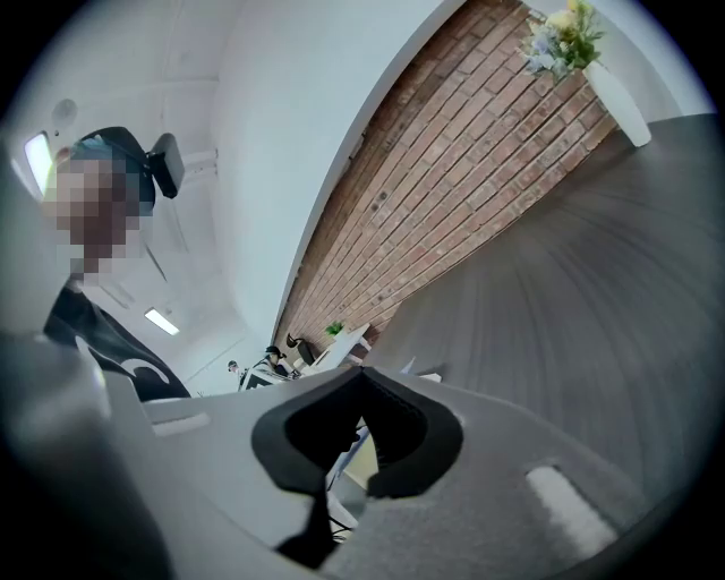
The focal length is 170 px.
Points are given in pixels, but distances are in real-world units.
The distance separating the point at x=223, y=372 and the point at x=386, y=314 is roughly four hundred ten centimetres.
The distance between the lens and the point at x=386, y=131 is fifty-three centimetres.
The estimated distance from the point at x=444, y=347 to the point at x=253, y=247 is one hundred sixty centimetres.
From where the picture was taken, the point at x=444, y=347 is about thirty-two centimetres away.
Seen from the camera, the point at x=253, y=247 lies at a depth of one hundred thirty-four centimetres.
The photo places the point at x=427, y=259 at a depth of seventy-three centimetres.
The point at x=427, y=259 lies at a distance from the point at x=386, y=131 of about fifty-six centimetres.
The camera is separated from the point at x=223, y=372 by two hundred ninety-two centimetres.
